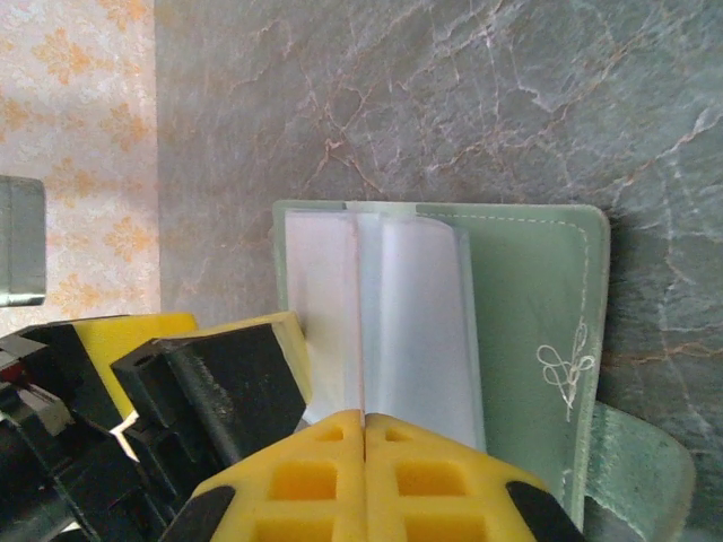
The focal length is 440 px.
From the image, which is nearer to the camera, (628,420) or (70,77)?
(628,420)

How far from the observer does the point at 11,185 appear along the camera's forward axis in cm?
14.0

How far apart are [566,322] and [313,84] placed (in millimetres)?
152

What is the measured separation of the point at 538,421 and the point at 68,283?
60.7 cm

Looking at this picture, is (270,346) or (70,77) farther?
(70,77)

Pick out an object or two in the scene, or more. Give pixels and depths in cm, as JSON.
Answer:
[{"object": "sage-green card holder", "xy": [530, 329], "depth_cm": 10.3}]

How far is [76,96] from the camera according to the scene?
0.517m

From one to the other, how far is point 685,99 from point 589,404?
2.43 inches

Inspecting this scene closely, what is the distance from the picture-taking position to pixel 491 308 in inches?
4.38

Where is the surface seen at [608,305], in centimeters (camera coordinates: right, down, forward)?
(5.1, 0.8, 9.2)

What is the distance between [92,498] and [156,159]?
532 mm

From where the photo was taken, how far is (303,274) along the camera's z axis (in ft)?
0.581

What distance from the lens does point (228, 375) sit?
14.1cm

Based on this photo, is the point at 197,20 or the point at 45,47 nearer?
the point at 197,20

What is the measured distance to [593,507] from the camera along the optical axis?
0.310ft

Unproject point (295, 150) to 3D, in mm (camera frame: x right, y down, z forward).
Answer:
(-34, -56, 213)

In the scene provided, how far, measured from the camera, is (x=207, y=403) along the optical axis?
136mm

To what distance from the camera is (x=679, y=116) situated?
0.079 metres
